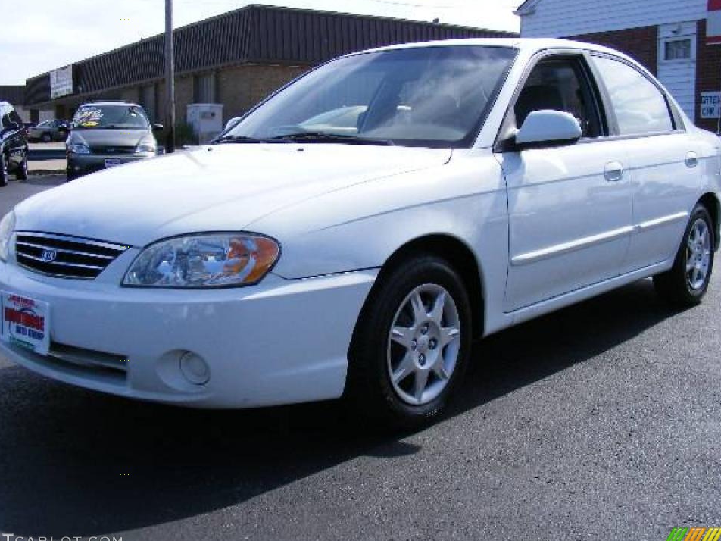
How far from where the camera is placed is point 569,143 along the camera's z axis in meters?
3.99

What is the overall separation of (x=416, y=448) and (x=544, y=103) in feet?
6.55

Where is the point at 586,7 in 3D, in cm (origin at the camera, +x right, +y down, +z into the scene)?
(545, -632, 2013)

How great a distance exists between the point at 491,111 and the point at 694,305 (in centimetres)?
262

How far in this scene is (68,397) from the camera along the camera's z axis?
378 cm

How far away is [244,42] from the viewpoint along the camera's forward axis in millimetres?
29668

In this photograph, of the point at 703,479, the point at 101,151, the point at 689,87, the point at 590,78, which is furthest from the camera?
the point at 689,87

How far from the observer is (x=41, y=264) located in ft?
10.3

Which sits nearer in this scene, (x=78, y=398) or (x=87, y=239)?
(x=87, y=239)

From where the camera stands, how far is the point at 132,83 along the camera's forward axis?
1668 inches

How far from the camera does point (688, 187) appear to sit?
5.18 m

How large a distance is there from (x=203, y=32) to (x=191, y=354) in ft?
107

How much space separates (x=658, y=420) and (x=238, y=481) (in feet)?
5.93

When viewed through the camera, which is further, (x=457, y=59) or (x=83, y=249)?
(x=457, y=59)

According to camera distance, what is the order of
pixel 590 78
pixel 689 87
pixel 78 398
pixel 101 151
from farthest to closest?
pixel 689 87, pixel 101 151, pixel 590 78, pixel 78 398

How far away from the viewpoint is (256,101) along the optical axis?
99.8ft

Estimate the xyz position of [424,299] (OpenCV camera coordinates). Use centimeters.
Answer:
(26, 12, 344)

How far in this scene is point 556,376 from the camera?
4.17 meters

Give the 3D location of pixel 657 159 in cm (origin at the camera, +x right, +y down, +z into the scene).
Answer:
(172, -64, 484)

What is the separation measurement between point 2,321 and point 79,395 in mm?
696

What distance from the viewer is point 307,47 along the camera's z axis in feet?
99.4

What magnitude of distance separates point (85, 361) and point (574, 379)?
2.34 meters

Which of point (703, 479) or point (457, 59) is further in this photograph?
point (457, 59)
